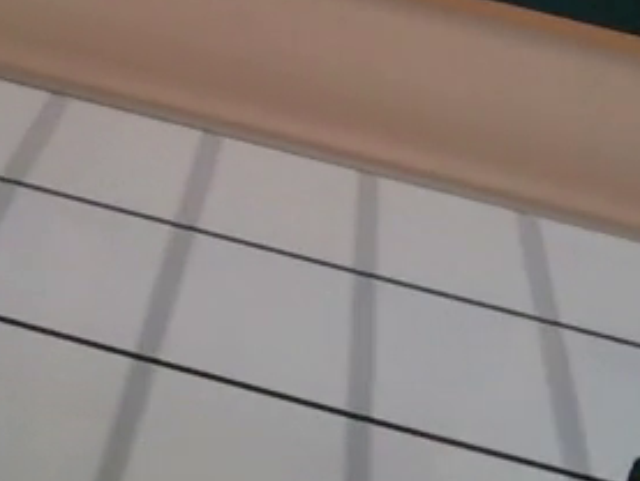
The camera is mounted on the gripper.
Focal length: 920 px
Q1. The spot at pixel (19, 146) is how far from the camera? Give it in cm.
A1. 51.1 centimeters

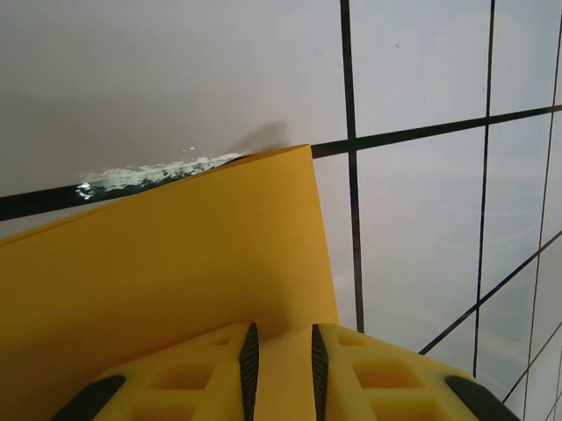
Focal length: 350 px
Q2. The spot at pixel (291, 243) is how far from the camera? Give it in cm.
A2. 9.7 centimeters

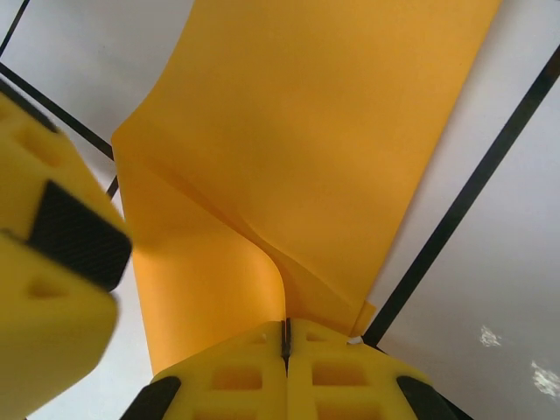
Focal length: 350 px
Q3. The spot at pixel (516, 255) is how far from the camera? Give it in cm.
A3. 8.0 centimeters

